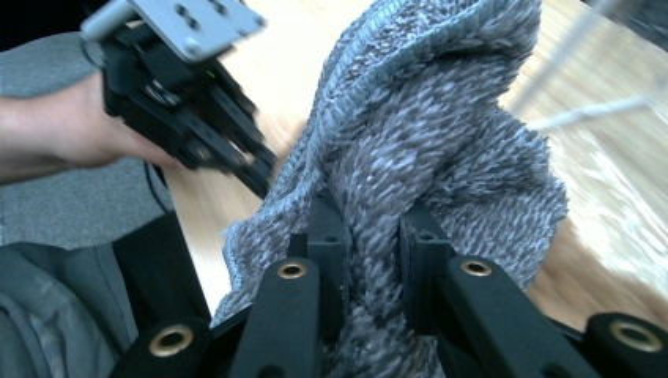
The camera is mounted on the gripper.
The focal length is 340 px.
In this image, the depth of the point at [382, 161] is roughly 85 mm.
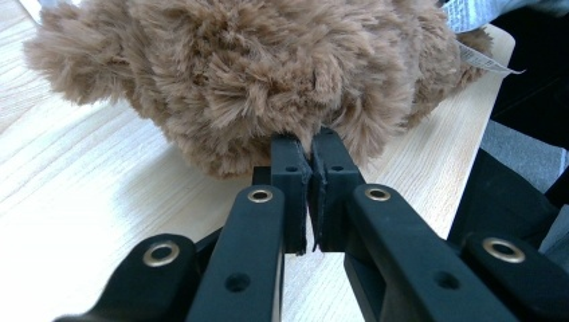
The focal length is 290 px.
In this image, the depth of the point at [10, 179] is roughly 156 mm.
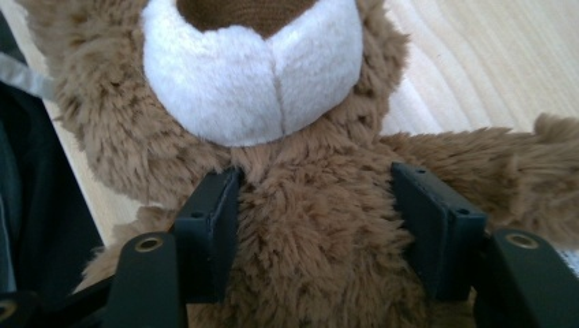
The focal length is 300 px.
In this image, the depth of the point at [522, 182] is roughly 100 mm.
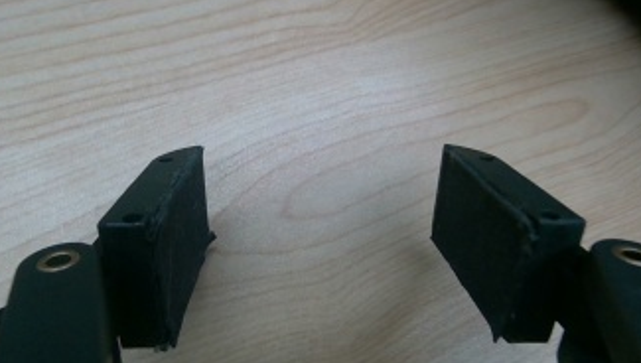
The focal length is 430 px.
In this image, the depth of the point at [525, 233] is roughly 70 mm.
